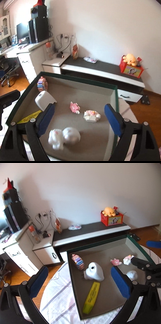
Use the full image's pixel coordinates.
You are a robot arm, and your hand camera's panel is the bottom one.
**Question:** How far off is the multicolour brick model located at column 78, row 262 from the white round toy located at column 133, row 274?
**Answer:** 175mm

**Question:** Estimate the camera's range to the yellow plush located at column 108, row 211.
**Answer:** 982mm

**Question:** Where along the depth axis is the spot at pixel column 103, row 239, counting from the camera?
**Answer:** 1047mm

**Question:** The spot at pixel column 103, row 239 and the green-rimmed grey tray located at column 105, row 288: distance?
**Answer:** 905mm

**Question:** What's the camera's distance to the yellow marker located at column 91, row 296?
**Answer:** 174mm

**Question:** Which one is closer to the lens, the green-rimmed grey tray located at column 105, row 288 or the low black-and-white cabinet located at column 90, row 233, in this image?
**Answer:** the green-rimmed grey tray

